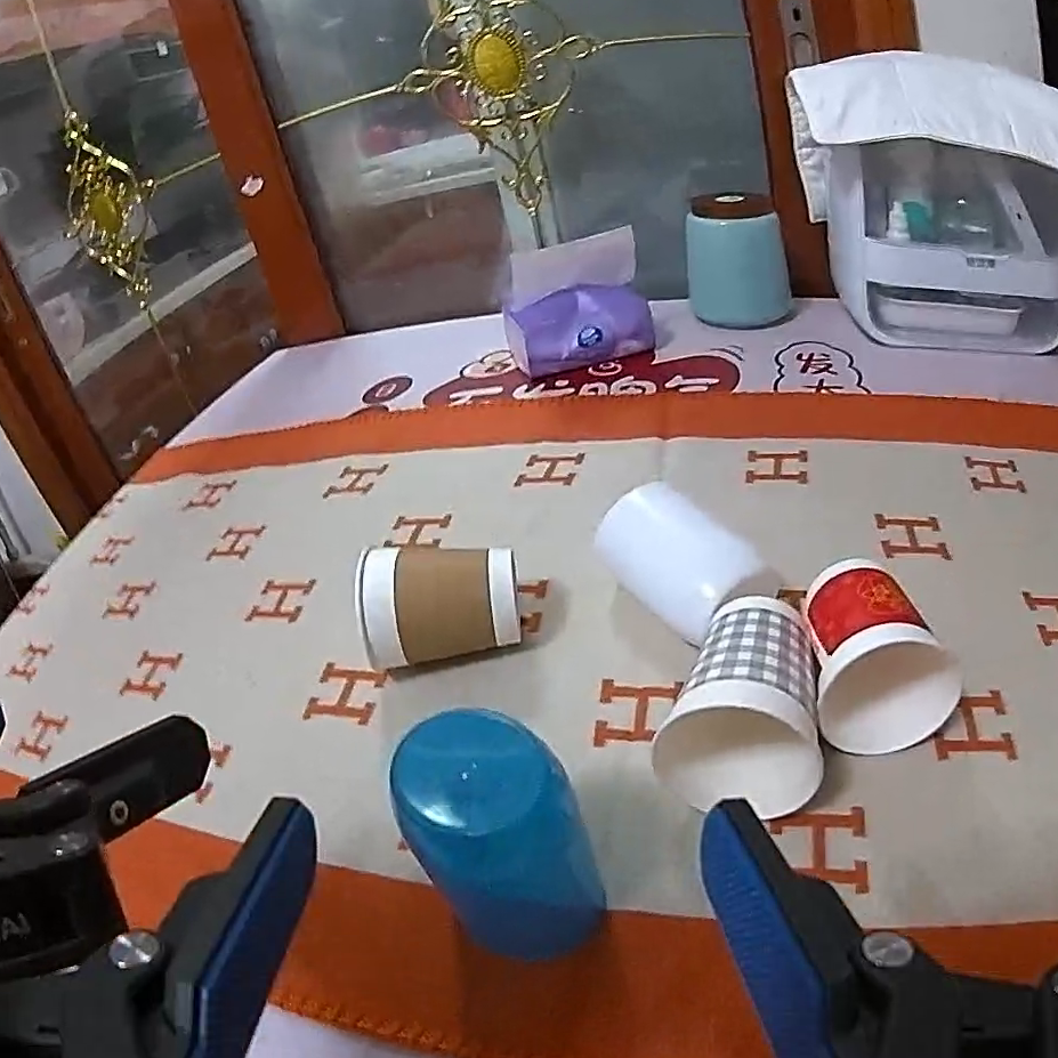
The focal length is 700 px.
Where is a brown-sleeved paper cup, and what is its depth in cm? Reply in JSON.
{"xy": [439, 605], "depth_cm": 37.0}
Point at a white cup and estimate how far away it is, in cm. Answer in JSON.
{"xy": [677, 559], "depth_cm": 35.6}
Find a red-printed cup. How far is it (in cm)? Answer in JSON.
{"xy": [877, 656], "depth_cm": 28.8}
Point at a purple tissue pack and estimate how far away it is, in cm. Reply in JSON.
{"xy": [580, 325], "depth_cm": 63.1}
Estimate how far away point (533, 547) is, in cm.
46.8
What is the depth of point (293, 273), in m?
0.86
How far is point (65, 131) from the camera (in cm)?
74.3
